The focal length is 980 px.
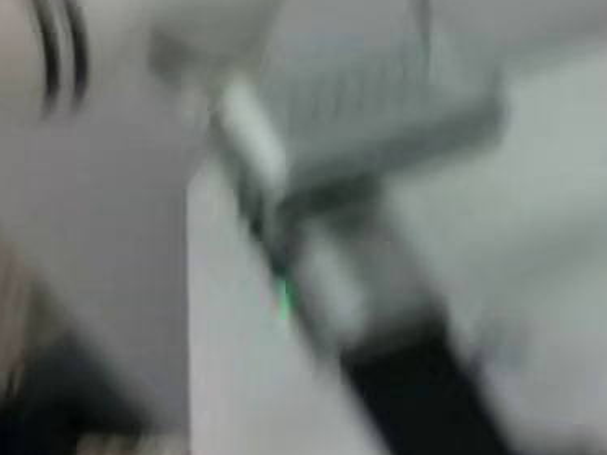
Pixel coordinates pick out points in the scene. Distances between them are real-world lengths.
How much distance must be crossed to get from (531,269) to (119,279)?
456 mm

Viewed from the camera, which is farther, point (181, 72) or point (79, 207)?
point (79, 207)

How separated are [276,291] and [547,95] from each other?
0.752ft

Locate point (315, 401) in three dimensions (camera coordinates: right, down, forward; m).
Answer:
(0.007, 0.095, 0.537)

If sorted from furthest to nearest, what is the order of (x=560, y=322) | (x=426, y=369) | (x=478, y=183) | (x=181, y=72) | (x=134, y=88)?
(x=134, y=88) > (x=478, y=183) > (x=560, y=322) > (x=181, y=72) > (x=426, y=369)

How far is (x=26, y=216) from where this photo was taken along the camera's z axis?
2.755ft

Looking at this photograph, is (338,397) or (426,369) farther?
(338,397)

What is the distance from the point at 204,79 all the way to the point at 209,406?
218 mm

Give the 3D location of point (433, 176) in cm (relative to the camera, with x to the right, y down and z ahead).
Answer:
(8.5, -3.3, 64.0)

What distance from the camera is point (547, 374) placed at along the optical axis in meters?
0.492

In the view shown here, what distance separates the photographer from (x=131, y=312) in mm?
928

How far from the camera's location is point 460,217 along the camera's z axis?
0.601 metres

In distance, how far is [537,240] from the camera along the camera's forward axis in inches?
22.17

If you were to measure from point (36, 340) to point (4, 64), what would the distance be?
1.482 metres

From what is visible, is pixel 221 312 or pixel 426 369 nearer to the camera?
pixel 426 369

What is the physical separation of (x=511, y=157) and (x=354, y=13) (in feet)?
0.629

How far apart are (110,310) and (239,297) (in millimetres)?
331

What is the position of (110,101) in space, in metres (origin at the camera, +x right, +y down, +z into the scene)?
(-0.146, -0.096, 0.772)

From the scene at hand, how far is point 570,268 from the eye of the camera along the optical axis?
53.7cm

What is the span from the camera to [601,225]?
0.553 meters

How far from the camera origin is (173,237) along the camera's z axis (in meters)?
0.870

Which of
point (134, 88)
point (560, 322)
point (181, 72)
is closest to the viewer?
point (181, 72)

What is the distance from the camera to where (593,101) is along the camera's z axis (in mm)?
640
